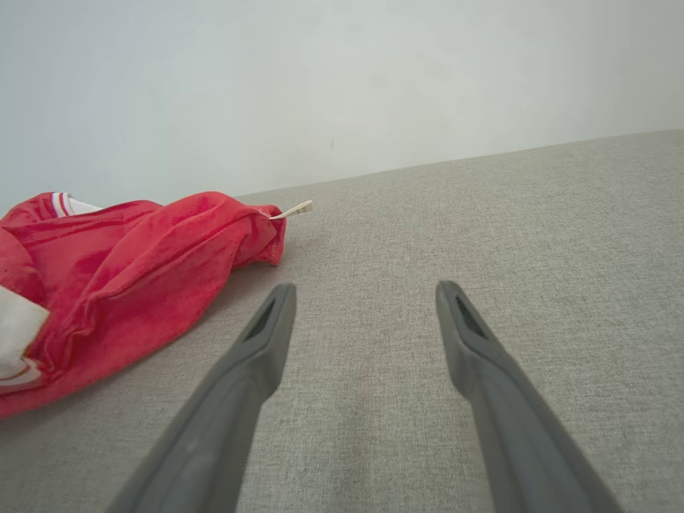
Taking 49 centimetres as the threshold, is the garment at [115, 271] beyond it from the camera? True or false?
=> False.
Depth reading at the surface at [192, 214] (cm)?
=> 24.1
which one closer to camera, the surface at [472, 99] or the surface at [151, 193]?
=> surface at [472, 99]
